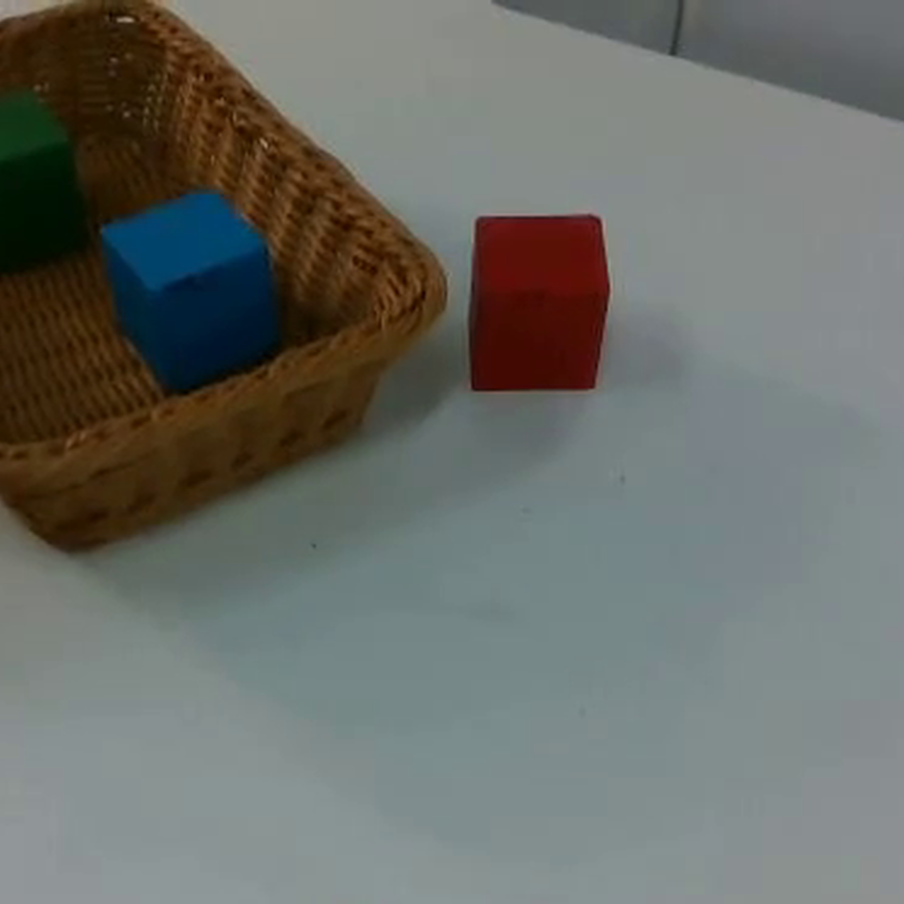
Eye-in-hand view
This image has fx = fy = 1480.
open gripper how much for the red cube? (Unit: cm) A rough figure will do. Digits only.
5
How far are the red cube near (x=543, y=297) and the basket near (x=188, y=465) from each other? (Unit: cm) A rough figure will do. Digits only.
15
